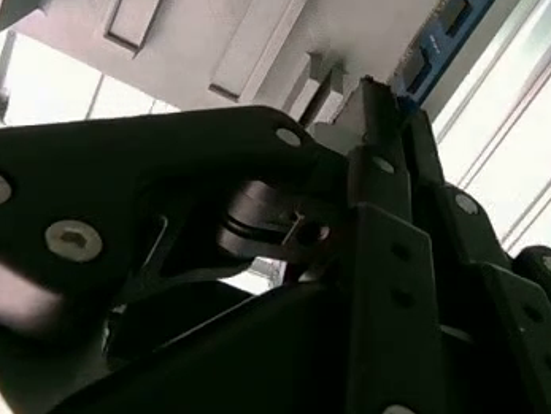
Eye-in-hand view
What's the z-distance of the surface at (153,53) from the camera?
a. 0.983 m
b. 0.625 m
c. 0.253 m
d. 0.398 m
c

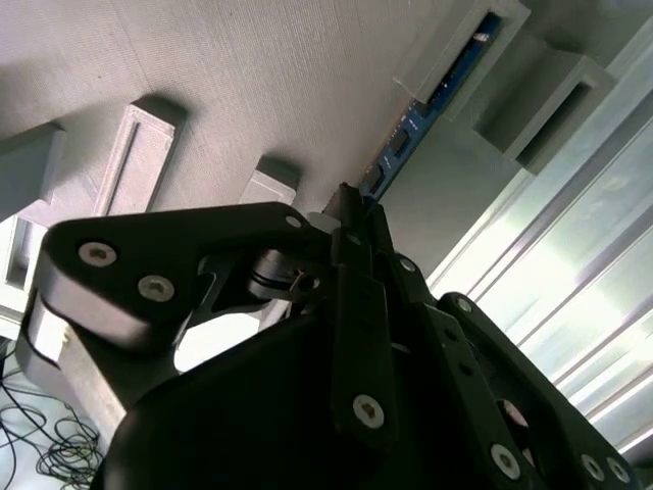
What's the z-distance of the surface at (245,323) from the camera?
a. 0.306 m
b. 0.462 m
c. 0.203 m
c

